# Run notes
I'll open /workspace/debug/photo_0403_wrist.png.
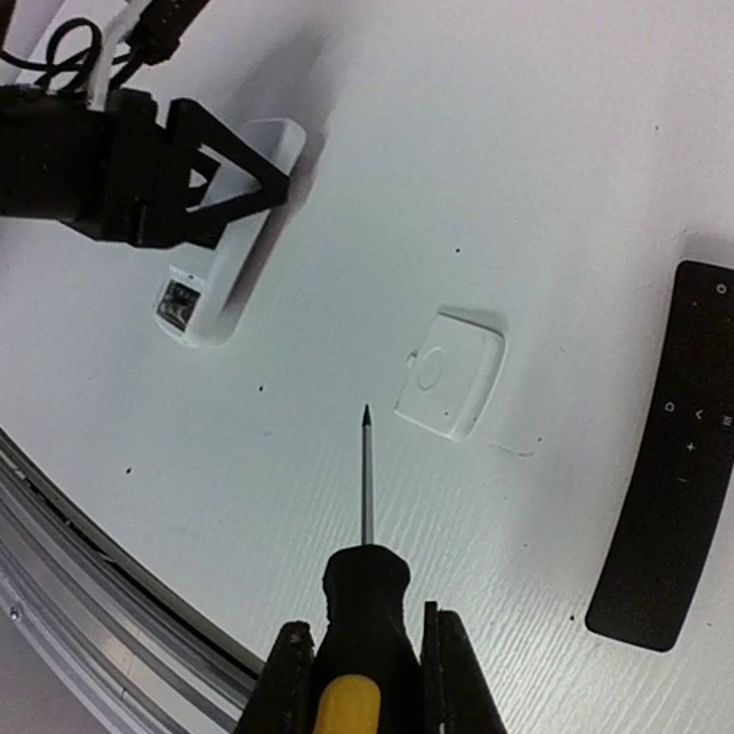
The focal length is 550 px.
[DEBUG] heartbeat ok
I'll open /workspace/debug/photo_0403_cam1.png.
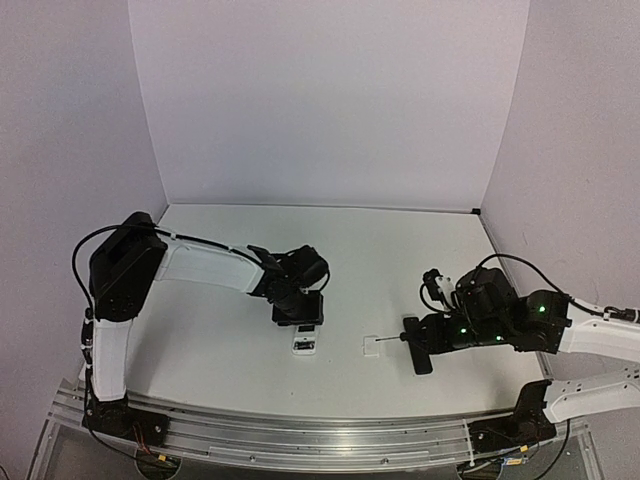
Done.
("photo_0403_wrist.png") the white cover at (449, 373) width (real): 3.8 cm
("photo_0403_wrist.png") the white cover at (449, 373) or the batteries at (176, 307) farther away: the batteries
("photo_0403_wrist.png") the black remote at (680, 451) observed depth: 18.1 cm
